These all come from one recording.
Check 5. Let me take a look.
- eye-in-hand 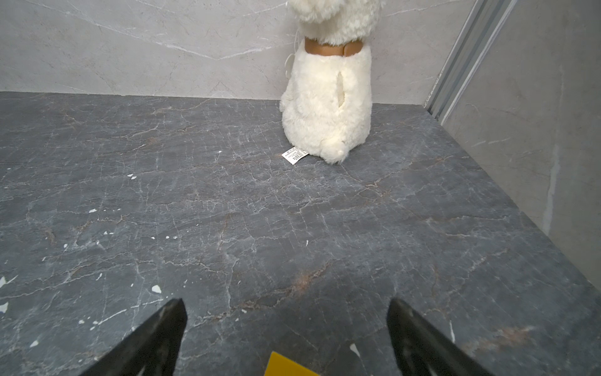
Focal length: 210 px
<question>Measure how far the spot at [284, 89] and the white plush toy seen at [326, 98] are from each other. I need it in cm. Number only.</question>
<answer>19.4</answer>
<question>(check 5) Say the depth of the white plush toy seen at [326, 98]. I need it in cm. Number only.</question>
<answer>24.1</answer>
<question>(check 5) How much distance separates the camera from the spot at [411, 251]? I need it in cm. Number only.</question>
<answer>20.7</answer>
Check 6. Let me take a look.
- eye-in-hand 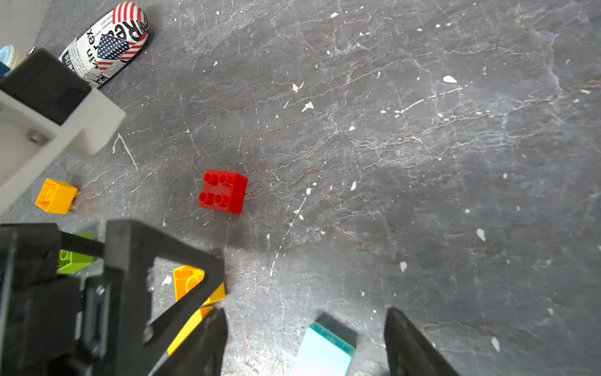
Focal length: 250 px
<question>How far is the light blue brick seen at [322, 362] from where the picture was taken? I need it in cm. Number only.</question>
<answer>15.8</answer>
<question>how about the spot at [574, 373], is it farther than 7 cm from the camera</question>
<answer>Yes</answer>
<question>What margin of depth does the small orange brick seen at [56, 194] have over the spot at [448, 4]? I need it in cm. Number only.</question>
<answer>10.6</answer>
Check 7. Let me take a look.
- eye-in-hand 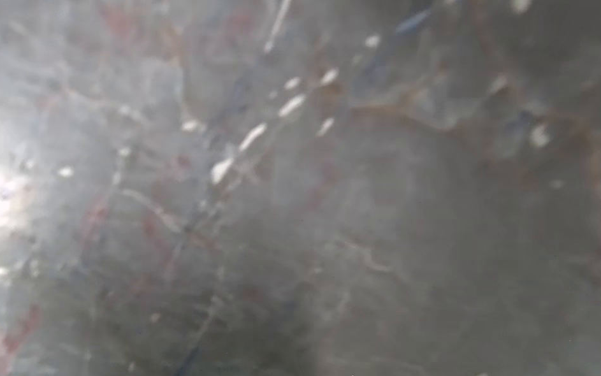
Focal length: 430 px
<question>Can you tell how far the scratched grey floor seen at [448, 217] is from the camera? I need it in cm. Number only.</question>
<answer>8.1</answer>
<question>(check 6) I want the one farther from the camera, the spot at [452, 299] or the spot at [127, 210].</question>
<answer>spot at [127, 210]</answer>
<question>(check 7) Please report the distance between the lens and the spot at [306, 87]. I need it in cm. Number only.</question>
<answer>6.6</answer>
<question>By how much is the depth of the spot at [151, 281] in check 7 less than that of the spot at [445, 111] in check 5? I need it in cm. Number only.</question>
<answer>33.5</answer>
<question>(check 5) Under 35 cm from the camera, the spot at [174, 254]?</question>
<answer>Yes</answer>
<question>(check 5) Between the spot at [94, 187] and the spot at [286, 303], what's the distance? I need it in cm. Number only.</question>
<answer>24.6</answer>
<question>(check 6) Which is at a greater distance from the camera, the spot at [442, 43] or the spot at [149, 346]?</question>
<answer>spot at [442, 43]</answer>
